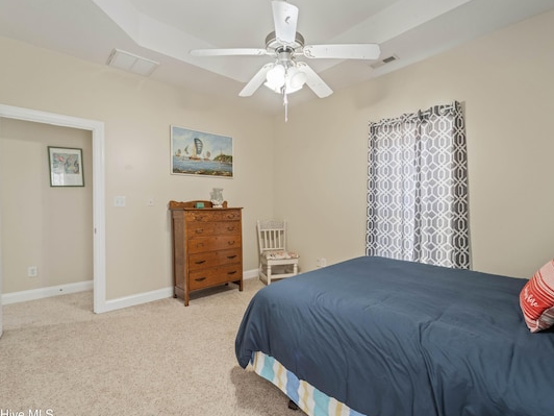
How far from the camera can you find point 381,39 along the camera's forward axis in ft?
8.57

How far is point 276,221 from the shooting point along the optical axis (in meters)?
4.59

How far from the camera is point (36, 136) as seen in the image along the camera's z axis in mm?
3795

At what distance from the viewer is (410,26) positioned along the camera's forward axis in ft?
7.90

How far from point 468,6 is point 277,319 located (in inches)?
105

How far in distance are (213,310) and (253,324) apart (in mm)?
1594

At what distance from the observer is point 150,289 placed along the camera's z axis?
359cm

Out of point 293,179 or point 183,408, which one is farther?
point 293,179

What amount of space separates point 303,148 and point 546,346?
3601 mm

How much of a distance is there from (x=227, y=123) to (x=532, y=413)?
4.21 metres

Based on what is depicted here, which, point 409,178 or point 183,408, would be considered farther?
point 409,178

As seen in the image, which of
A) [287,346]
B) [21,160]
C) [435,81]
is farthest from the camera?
[21,160]

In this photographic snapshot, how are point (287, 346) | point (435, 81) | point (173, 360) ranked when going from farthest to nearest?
point (435, 81) > point (173, 360) > point (287, 346)

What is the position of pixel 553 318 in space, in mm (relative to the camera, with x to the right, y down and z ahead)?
(1149, 458, 1112)

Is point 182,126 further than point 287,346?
Yes

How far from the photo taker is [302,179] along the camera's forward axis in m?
4.28

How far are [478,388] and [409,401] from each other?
27 centimetres

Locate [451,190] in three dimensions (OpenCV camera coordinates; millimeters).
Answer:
(1671, -168, 2631)

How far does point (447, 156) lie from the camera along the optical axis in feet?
8.79

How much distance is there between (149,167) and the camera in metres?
3.57

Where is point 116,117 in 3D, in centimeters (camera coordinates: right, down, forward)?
(-180, -102, 332)

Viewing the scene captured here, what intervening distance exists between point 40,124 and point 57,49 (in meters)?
1.31

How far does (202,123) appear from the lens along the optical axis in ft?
13.2
